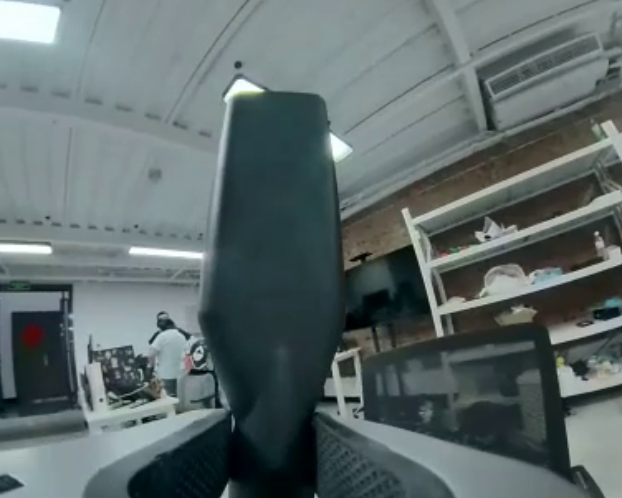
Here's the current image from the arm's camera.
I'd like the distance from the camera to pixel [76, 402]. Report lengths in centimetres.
Close to 303.3 cm.
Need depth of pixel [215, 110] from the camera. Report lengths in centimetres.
It's roughly 199.6 cm from the lens.
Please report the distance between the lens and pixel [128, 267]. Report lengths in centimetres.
Somewhere near 417.0 cm.
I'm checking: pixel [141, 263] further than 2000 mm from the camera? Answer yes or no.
yes
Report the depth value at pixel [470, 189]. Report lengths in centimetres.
Pixel [470, 189] sits about 276.5 cm away.
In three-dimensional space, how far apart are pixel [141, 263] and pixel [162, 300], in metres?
Estimated: 1.153 m.
